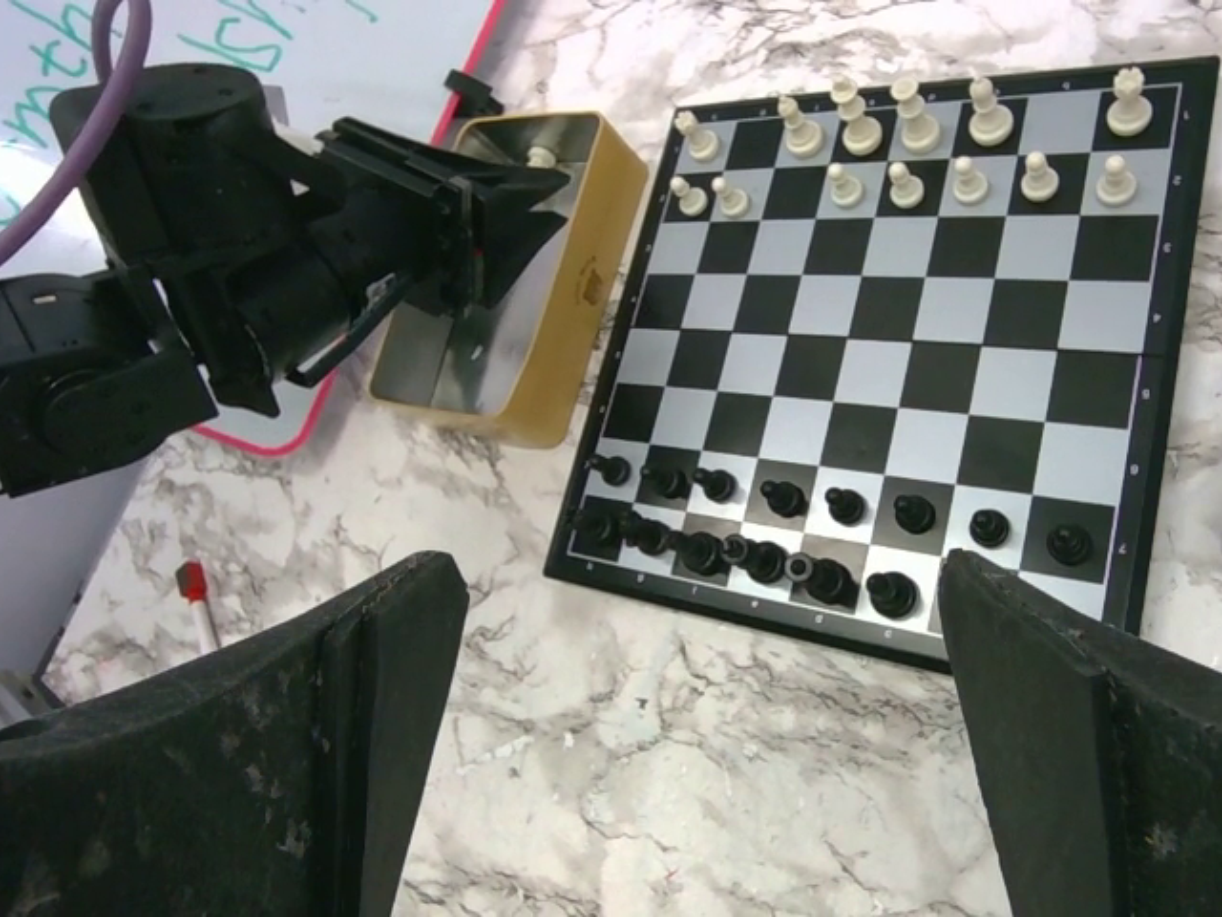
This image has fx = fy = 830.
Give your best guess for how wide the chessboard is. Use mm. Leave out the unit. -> 278
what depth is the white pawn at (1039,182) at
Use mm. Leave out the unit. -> 368
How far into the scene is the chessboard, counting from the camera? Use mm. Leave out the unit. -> 380
